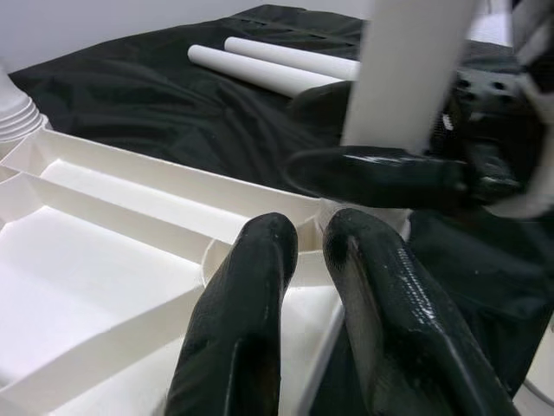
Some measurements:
- What's the camera depth reading for the spot at x=459, y=126?
- 5.9in
- Estimate how far from the lens the spot at x=62, y=178 is.
- 12.4in
- depth of the spot at x=145, y=240
- 10.0in
- From the camera's point of view, which is nearer: the spot at x=157, y=357 or the spot at x=241, y=289?
- the spot at x=241, y=289
- Where along the depth axis is the spot at x=381, y=152, counting from the camera?
- 5.5in
- Camera distance of the spot at x=292, y=162?
- 5.9in
- How far do you reckon the spot at x=62, y=178 is from the spot at x=241, y=289?
- 12.5in
